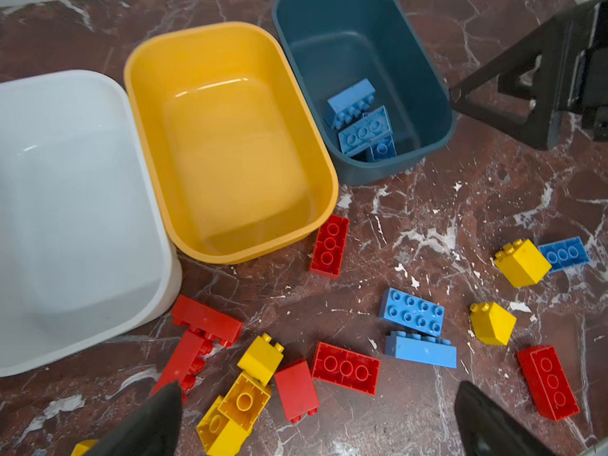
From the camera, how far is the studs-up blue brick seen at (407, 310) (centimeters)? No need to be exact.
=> 29 cm.
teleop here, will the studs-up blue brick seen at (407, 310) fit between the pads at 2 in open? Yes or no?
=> Yes.
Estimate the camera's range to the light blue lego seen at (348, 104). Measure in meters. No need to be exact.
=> 0.34 m.
